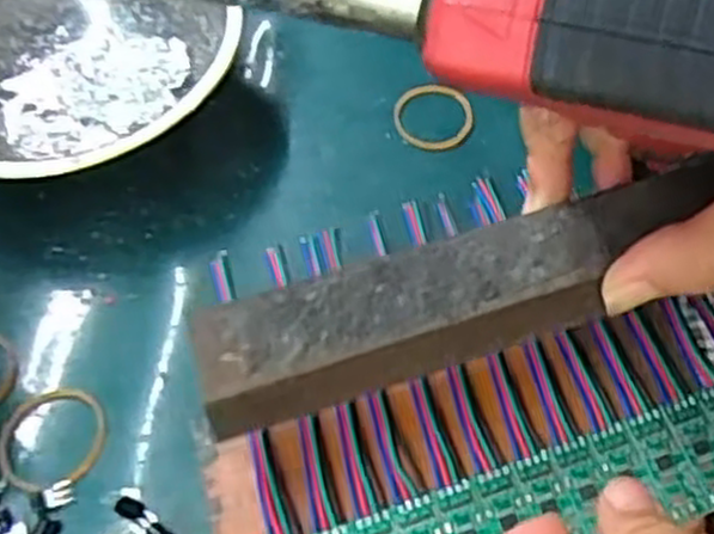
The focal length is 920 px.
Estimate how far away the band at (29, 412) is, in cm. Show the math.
Edges: (0, 440), (106, 440)
Real size ≈ 3.4 cm
Size in the image = 106 - 0 = 106 px
Depth = focal length × real size / size in the image = 920 × 3.4 / 106 = 29.5 cm
